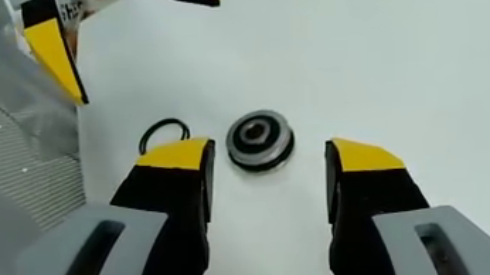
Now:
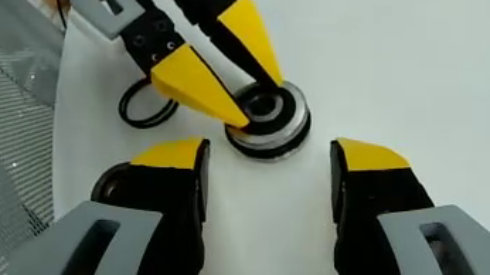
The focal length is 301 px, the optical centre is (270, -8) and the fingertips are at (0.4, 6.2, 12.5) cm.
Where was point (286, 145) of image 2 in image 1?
[277, 158]
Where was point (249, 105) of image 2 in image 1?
[243, 131]
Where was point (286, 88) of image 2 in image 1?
[272, 116]
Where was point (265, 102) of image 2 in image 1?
[255, 129]
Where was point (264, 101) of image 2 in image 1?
[254, 128]
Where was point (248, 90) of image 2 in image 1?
[241, 120]
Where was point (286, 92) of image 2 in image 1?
[272, 119]
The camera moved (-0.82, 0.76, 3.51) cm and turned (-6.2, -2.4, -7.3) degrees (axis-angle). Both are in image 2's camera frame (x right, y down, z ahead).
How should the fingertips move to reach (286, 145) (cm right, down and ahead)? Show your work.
Same point in image 1: (277, 158)
Lens distortion: too large to triangulate
Depth by eye ≈ 12.4 cm
Right of the camera ≈ 0.7 cm
Down from the camera ≈ 6.9 cm
Offset = (right, down, depth) - fingertips = (0.7, 6.9, 12.4) - (0.4, 6.2, 12.5) = (0.3, 0.7, -0.1) cm
Between the fingers? yes
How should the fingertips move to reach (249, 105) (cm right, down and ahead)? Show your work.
Same point in image 1: (243, 131)
Lens distortion: too large to triangulate
Depth by eye ≈ 13.8 cm
Right of the camera ≈ -1.0 cm
Down from the camera ≈ 5.5 cm
Offset = (right, down, depth) - fingertips = (-1.0, 5.5, 13.8) - (0.4, 6.2, 12.5) = (-1.4, -0.7, 1.3) cm
Between the fingers? maybe
